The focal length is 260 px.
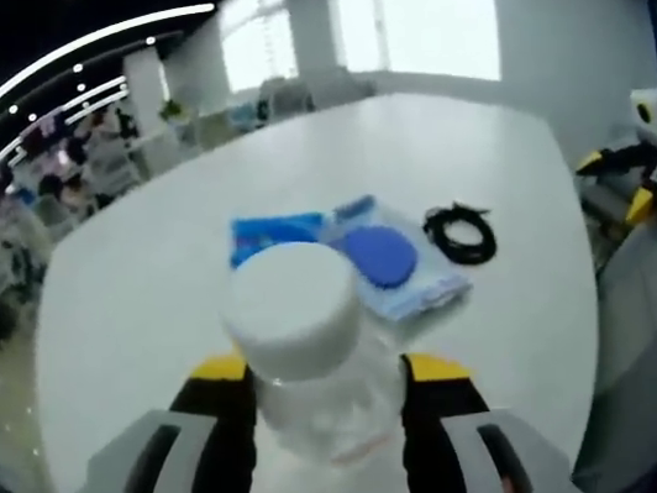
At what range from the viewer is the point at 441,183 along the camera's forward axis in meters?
0.463

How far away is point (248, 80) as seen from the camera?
339.4 cm

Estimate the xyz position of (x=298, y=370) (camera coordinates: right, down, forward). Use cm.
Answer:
(-0.8, 3.5, 6.8)

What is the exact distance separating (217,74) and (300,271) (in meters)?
5.087

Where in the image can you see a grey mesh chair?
[647,315]

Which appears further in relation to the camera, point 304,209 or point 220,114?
point 220,114

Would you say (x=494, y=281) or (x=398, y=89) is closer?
(x=494, y=281)

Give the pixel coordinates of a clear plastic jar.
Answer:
(320,389)

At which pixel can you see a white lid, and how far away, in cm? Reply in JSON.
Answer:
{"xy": [293, 309], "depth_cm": 6.7}

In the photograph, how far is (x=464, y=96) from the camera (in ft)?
6.093

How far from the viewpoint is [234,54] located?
3.236 m

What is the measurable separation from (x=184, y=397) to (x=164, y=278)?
1.088 ft

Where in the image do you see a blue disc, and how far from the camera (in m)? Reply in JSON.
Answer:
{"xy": [385, 257], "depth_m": 0.300}

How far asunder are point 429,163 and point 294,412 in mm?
579

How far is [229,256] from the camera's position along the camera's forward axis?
361 millimetres

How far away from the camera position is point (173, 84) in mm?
4412

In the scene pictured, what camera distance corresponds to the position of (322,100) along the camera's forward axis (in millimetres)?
1383

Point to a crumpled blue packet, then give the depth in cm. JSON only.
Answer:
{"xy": [274, 234], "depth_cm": 32.5}

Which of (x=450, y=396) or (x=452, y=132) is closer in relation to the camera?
(x=450, y=396)

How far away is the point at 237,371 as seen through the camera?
88 mm

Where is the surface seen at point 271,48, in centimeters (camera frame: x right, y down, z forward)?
(-78.0, -272.2, 281.4)

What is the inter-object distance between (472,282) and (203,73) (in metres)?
5.554

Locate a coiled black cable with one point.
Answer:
[460,231]
